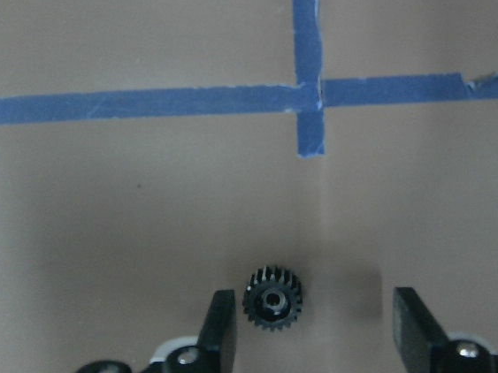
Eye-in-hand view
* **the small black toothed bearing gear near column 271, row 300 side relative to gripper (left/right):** left
